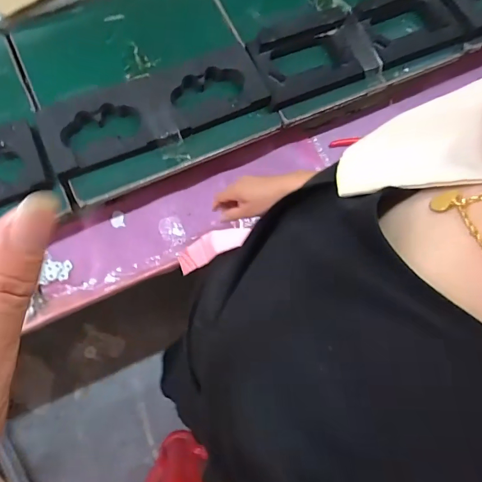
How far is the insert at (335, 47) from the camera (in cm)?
68.5
